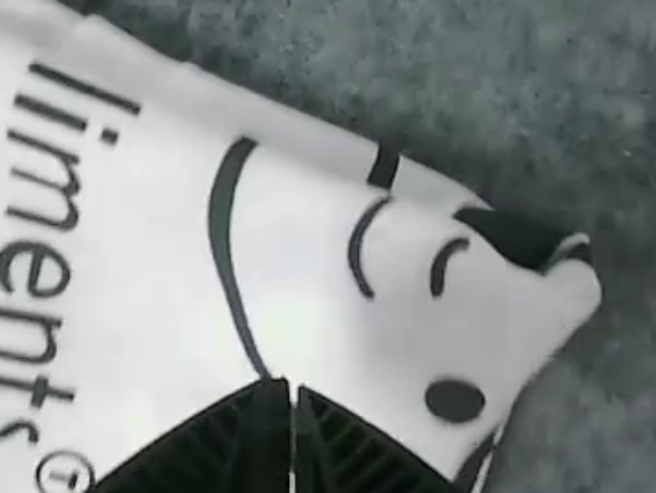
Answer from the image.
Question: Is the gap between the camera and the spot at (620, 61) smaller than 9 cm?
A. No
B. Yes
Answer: A

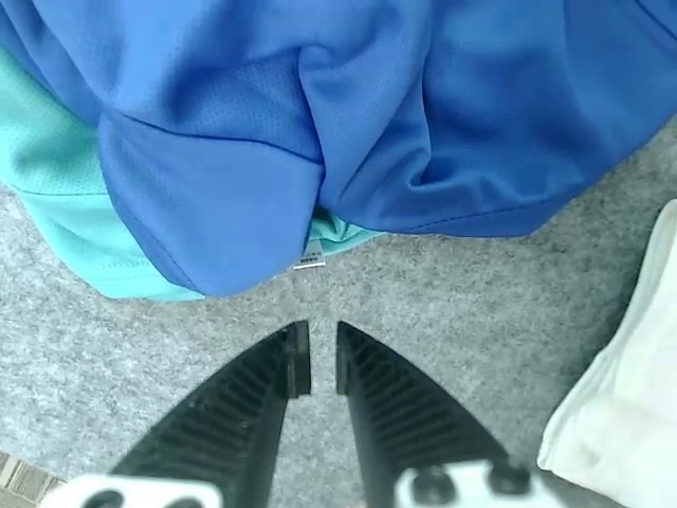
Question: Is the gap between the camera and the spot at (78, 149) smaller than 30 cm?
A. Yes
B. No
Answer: A

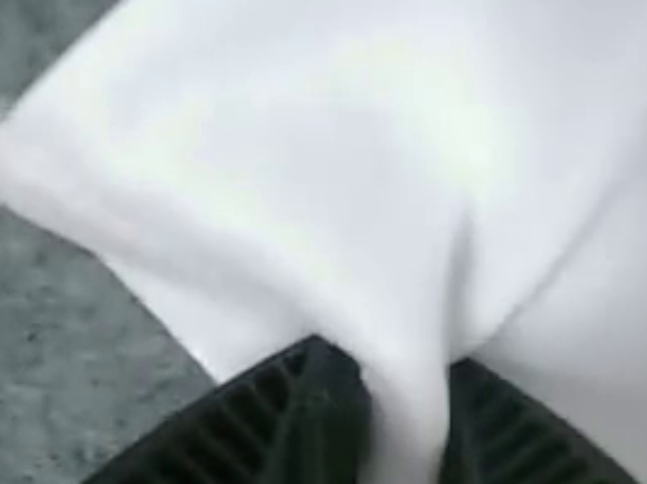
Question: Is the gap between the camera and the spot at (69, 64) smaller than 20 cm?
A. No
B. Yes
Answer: B

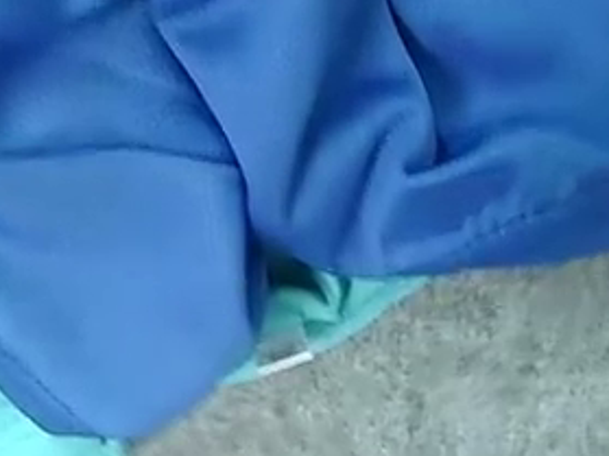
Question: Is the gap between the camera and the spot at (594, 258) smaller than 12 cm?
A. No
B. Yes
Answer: A

